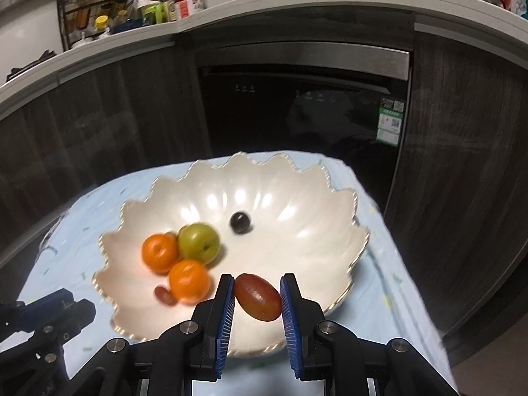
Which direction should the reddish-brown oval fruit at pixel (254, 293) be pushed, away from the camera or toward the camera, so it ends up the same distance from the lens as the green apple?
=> away from the camera
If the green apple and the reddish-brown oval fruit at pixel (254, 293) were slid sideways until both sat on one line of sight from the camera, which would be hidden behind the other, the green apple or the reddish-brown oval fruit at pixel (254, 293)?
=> the green apple
